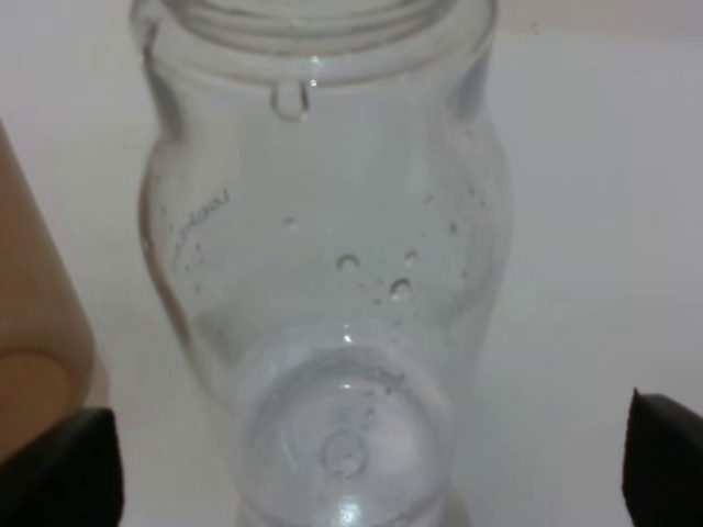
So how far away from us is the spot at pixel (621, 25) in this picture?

360 mm

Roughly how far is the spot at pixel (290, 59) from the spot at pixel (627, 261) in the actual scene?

196 mm

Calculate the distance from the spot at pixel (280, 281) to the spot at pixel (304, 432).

62 mm

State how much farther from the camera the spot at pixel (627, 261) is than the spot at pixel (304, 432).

45 mm

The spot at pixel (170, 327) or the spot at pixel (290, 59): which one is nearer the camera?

The spot at pixel (170, 327)

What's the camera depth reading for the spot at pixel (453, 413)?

203 mm

